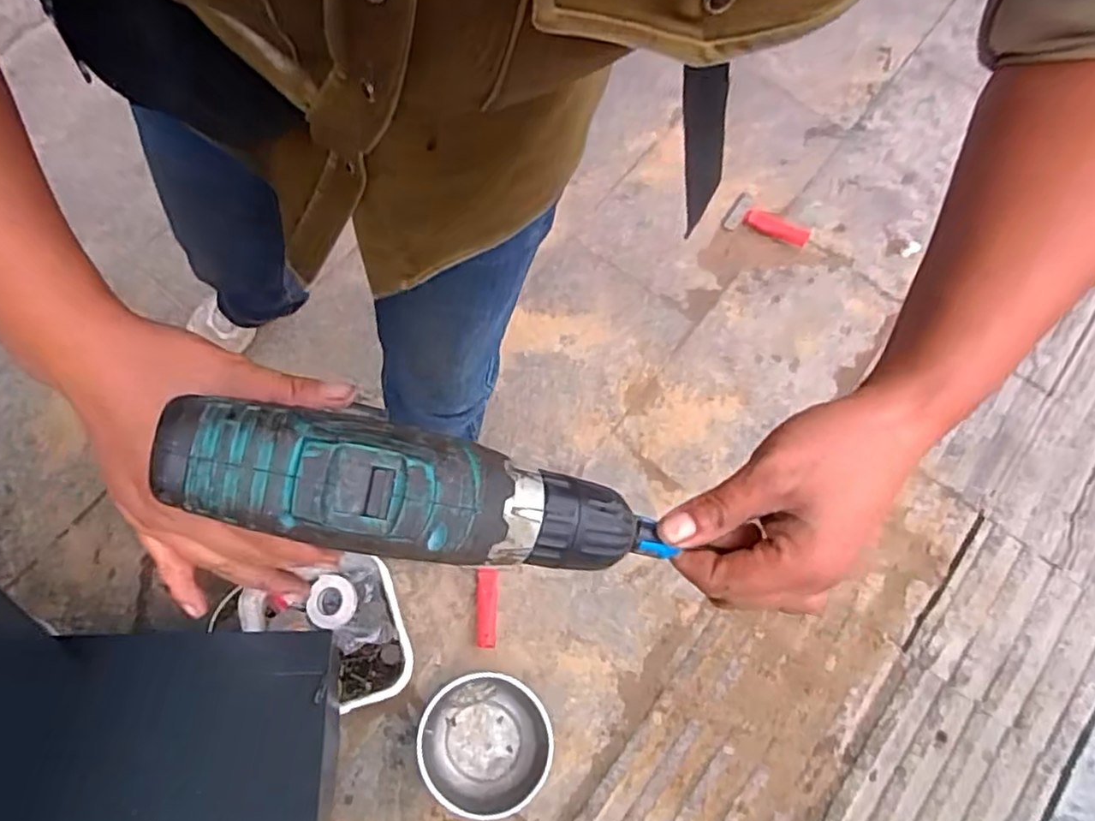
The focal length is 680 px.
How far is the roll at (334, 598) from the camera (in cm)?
102.6
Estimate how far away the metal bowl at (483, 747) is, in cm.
104.4
